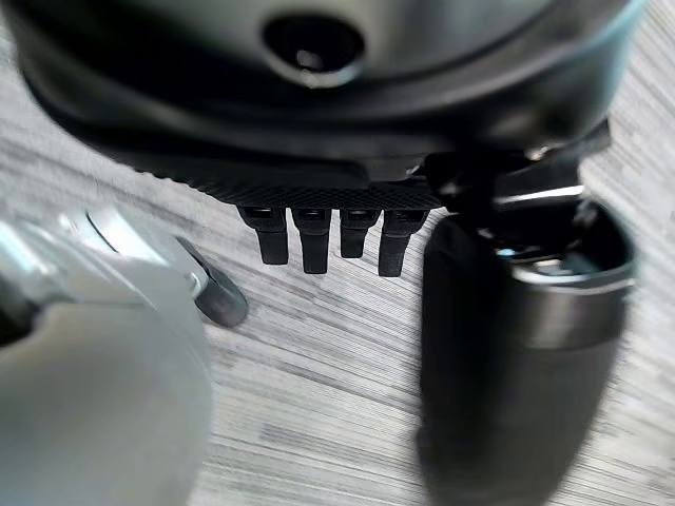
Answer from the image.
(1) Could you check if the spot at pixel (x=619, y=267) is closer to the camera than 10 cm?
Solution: Yes
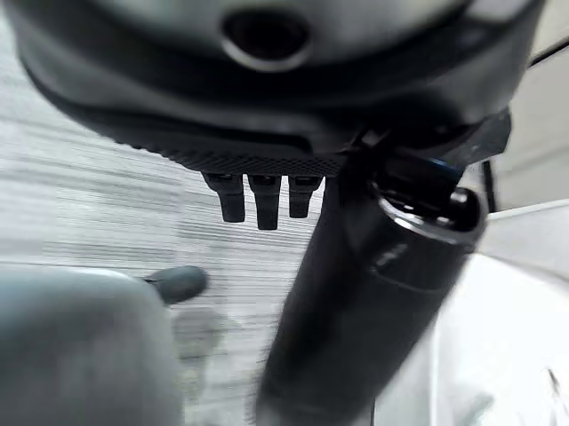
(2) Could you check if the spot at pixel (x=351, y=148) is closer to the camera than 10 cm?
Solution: Yes
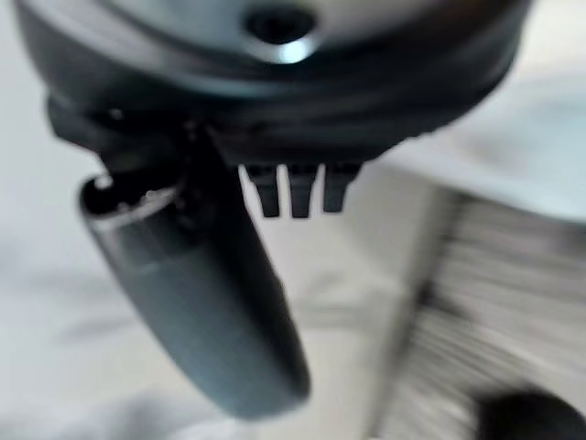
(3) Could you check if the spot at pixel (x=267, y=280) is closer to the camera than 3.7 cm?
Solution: No
